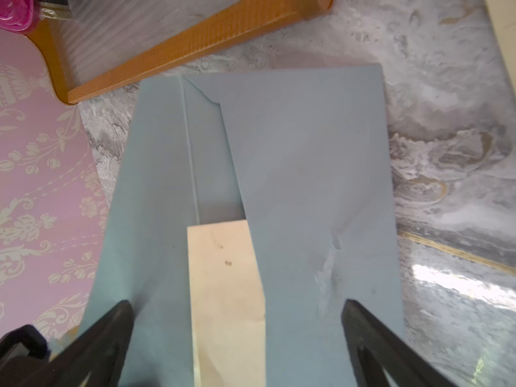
> What planar nudge makes the fingers point straight at the grey envelope located at <188, 173>?
(A) 1.0 in to the right, then 1.8 in up
(B) 1.0 in to the left, then 1.8 in up
(C) 1.0 in to the right, then 1.8 in down
(D) 1.0 in to the left, then 1.8 in down
B
> how far forward along the tool axis is the grey envelope located at <188, 173> relative to the finger tips
(A) 2.9 in
(B) 0.8 in
(C) 1.6 in
C
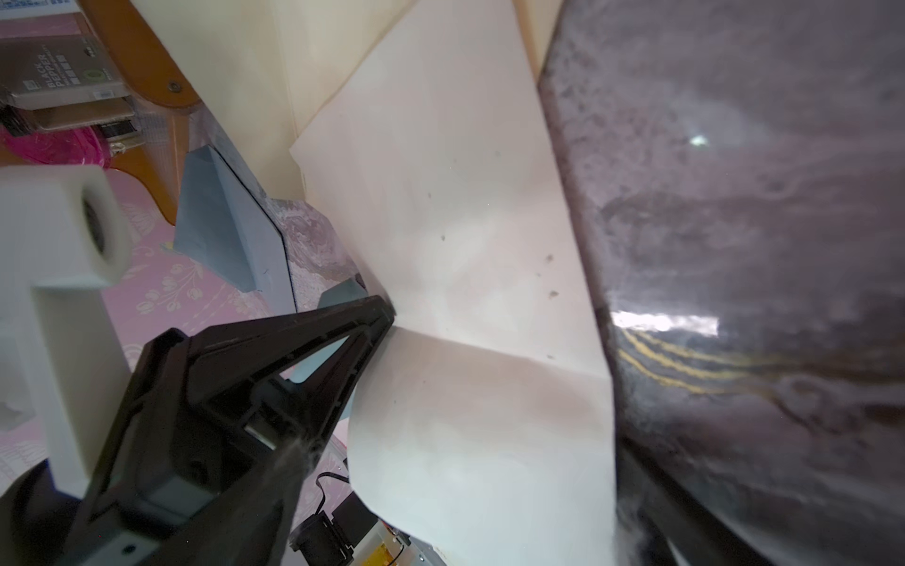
> What planar nudge makes the fingers point straight at the paper located at <463, 160>?
(A) 0.1 in to the right, then 3.0 in down
(B) 0.1 in to the right, then 3.0 in up
B
> how far forward along the tool axis is the paper located at <463, 160> relative to the finger tips
(A) 0.3 in
(B) 0.5 in
(C) 2.1 in
(D) 1.0 in
D
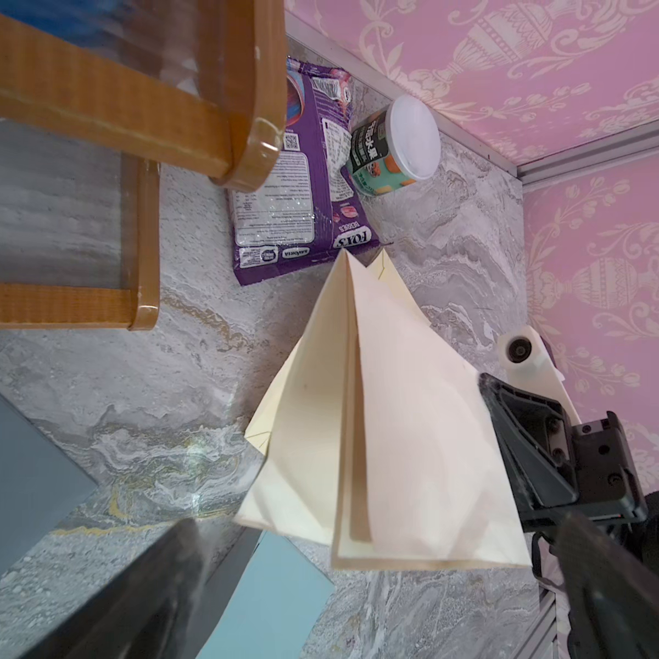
> What planar nudge makes the fingers point straight at the purple snack bag located at <300, 218>?
(A) 2.5 in to the right, then 1.1 in down
(B) 2.5 in to the right, then 1.1 in up
(C) 2.5 in to the left, then 1.1 in down
(D) 2.5 in to the left, then 1.1 in up
D
> how far forward along the tool axis is the purple snack bag located at <300, 218> relative to the finger tips
(A) 5.8 in
(B) 8.9 in
(C) 13.7 in
(D) 21.2 in
B
